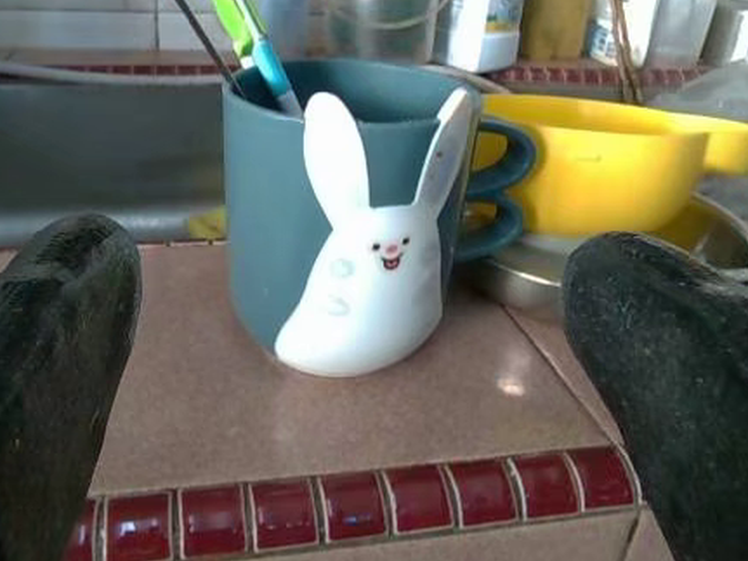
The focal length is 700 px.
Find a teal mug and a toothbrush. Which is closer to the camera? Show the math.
Teal mug: pixel (347, 195), depth ≈ 19.7 cm
Toothbrush: pixel (240, 19), depth ≈ 23.6 cm
Depths: 19.7 < 23.6
Answer: teal mug
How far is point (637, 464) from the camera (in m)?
0.085
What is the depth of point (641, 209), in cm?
26.7
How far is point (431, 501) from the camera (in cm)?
19.9
